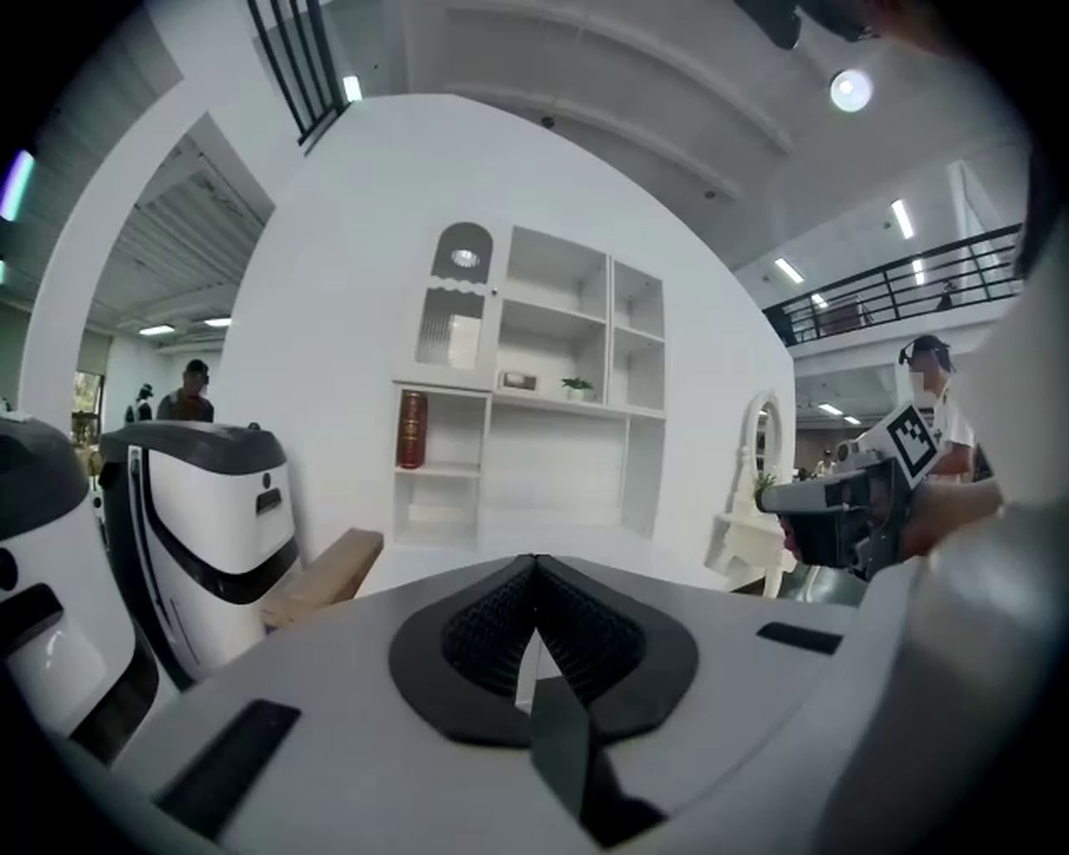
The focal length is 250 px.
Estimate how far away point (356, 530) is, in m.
0.878
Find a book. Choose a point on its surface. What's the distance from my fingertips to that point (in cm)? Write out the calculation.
Where the fingertips would meet: pixel (552, 544), depth ≈ 11.0 cm
Book: pixel (411, 430), depth ≈ 68.5 cm
Forward = object depth - fingertip depth = 68.5 - 11.0 = 57.5 cm
Right of the fingertips ≈ -36.6 cm
Down from the fingertips ≈ -5.1 cm
Total distance = sqrt(forward^2 + right^2 + down^2) = sqrt(57.5^2 + (-36.6)^2 + (-5.1)^2) = 68.4 cm
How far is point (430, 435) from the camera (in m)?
0.908
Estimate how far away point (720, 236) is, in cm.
302.1
